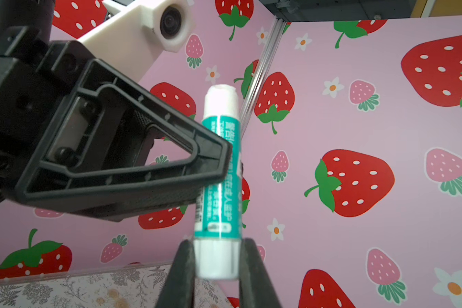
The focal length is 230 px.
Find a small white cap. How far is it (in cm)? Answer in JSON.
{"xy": [216, 252], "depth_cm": 8.3}
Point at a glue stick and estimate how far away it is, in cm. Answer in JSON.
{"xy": [218, 220], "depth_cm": 8.6}
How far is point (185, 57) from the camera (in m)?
0.688
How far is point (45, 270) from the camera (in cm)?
61.1
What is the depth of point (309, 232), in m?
0.624
